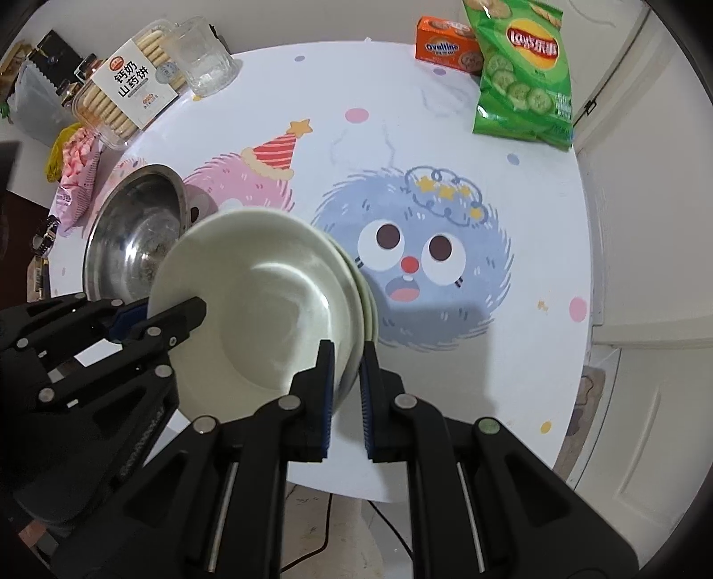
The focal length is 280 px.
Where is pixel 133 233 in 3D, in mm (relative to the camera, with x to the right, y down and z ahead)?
(-261, -57, 262)

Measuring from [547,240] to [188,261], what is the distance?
11.76 inches

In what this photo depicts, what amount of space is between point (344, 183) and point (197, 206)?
0.544 ft

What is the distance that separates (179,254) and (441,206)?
21.2 cm

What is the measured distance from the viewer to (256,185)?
26.0 cm

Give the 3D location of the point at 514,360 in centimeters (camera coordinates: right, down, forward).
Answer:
(15.0, 7.1, 20.1)

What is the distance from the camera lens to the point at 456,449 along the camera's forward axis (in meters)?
0.06

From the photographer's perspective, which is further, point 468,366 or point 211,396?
point 468,366

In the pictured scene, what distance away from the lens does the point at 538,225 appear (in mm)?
216

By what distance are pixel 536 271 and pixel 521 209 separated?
0.203 feet

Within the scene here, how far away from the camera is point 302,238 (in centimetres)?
14.1

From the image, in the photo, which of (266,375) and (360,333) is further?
(266,375)

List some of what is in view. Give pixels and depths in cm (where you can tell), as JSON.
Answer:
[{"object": "white bowl", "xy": [263, 307], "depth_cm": 17.3}, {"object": "pale green dish", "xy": [369, 303]}]

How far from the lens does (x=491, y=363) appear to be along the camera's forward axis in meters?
0.20

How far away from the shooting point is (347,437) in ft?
0.69

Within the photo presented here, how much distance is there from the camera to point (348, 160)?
0.826ft

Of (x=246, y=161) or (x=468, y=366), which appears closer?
(x=468, y=366)

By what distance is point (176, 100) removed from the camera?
317 mm
